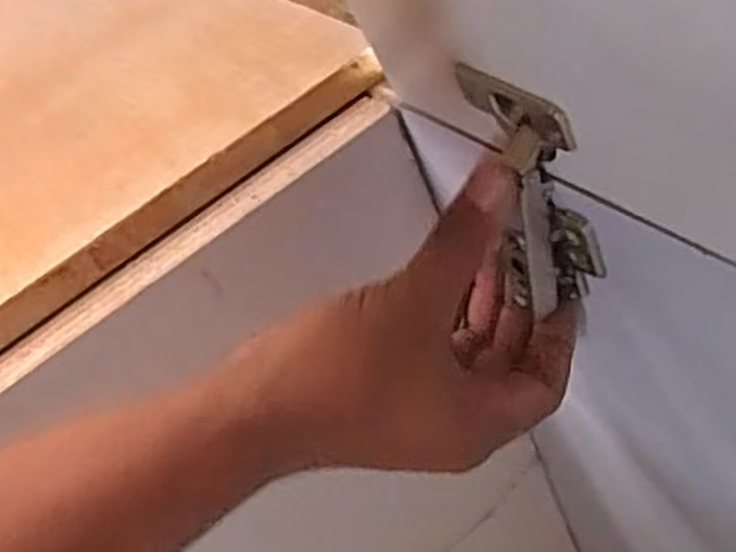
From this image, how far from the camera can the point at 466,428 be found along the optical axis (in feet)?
1.171

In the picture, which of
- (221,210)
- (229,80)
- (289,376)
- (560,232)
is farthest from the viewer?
(229,80)

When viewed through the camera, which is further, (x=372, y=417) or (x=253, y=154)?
(x=253, y=154)

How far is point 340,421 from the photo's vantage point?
0.340m

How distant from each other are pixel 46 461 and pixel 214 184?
163 millimetres

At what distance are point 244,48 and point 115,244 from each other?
0.141 m

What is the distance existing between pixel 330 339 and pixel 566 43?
135mm

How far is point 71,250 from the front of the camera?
0.413m

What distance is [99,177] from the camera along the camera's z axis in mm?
453

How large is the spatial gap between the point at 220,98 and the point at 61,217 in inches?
3.87

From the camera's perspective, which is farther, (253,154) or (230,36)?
(230,36)

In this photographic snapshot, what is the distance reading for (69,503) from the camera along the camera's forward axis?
0.999 ft

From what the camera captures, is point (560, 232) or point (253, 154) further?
point (253, 154)

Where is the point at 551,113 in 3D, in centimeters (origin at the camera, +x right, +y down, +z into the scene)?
(6.3, -5.6, 31.9)

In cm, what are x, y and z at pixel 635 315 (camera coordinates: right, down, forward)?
(11.0, 1.6, 38.0)

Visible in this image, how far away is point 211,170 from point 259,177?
0.022 m

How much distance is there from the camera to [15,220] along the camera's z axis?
0.453 meters

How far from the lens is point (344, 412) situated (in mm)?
341

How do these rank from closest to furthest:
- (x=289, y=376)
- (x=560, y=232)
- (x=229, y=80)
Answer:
(x=289, y=376) → (x=560, y=232) → (x=229, y=80)

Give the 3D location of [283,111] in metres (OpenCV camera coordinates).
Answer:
(-0.041, -0.079, 0.442)

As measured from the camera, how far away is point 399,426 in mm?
347

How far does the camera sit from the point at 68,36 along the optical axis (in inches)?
24.16

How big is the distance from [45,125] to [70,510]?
0.956ft
